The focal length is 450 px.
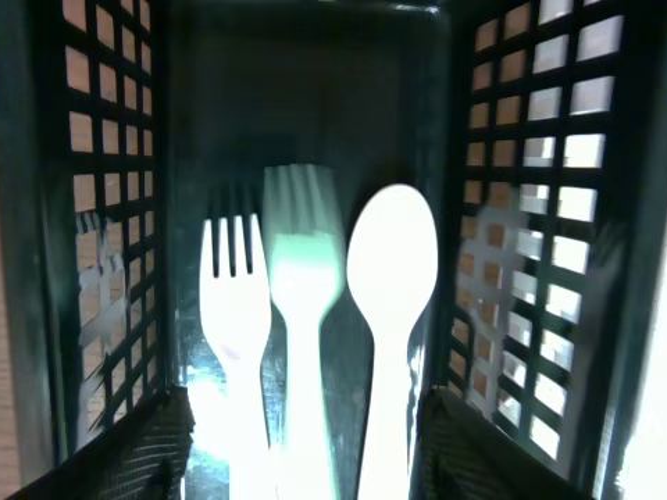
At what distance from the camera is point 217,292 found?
157mm

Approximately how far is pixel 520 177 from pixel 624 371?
0.055m

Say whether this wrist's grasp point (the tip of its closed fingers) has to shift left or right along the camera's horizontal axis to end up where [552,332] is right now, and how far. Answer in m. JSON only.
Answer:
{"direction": "right", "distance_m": 0.063}

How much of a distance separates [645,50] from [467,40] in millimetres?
69

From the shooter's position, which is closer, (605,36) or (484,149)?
(605,36)

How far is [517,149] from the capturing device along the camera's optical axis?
0.130 metres

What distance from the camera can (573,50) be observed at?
0.111 meters

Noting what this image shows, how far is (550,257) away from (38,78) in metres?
0.118

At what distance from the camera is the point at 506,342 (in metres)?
0.135

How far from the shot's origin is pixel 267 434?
0.566ft

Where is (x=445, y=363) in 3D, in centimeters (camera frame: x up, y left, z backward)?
(-4.2, -4.1, -17.1)

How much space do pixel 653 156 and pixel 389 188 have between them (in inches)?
3.05

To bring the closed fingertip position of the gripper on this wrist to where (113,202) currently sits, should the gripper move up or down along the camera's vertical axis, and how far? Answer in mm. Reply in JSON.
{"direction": "up", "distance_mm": 46}

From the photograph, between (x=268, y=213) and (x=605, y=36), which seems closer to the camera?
(x=605, y=36)

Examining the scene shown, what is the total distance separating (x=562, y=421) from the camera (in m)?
0.115

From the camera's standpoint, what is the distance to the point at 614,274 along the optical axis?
0.102 metres

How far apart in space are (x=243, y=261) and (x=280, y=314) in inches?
0.95

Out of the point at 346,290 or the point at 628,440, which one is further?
the point at 346,290

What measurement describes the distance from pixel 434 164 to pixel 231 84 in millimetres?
77

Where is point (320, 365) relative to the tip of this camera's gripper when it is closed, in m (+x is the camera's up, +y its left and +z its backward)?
(-0.011, -0.003, -0.079)

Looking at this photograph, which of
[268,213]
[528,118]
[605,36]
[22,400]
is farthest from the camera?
[268,213]

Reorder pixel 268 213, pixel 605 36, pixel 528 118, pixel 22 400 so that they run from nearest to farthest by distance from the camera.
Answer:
1. pixel 22 400
2. pixel 605 36
3. pixel 528 118
4. pixel 268 213

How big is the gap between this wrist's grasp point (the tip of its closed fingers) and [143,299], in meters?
0.063

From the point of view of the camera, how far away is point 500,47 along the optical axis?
137 millimetres

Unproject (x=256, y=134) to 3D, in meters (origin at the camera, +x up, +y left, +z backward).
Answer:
(0.040, 0.027, -0.154)

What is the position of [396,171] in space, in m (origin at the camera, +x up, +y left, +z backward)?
(0.028, -0.022, -0.166)

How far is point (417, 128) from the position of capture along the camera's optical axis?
0.165 m
